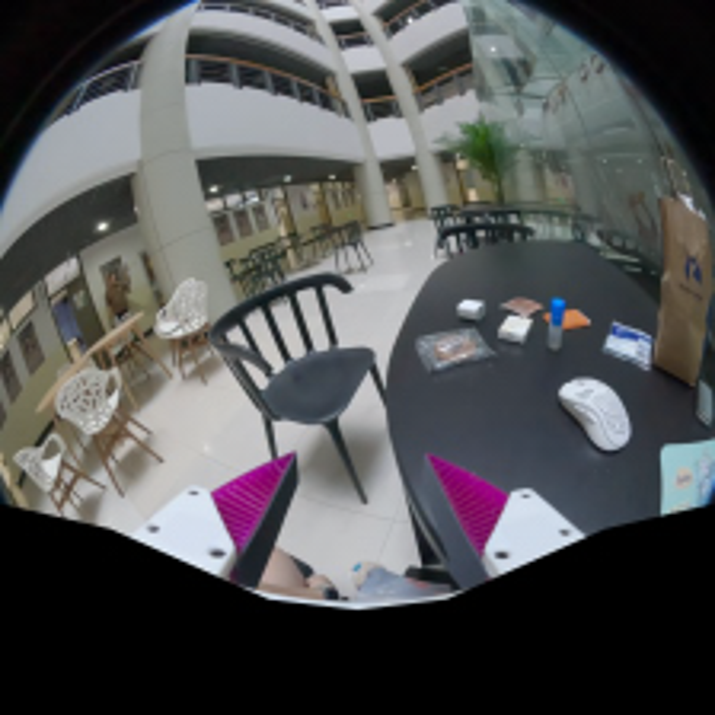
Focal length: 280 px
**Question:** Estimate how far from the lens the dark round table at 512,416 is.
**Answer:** Relative to the camera, the dark round table at 512,416 sits at a depth of 29.1 cm.

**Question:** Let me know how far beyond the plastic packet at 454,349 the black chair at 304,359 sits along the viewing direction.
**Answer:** Subtracting the depth of the plastic packet at 454,349 from that of the black chair at 304,359 gives 75.1 cm.

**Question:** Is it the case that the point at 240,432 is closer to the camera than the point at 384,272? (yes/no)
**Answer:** Yes

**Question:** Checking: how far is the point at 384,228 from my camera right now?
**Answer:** The point at 384,228 sits 754.9 cm from the camera.

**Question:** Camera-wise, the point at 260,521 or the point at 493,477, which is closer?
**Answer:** In this photo, of the point at 260,521 and the point at 493,477, the one closer to the camera is the point at 260,521.

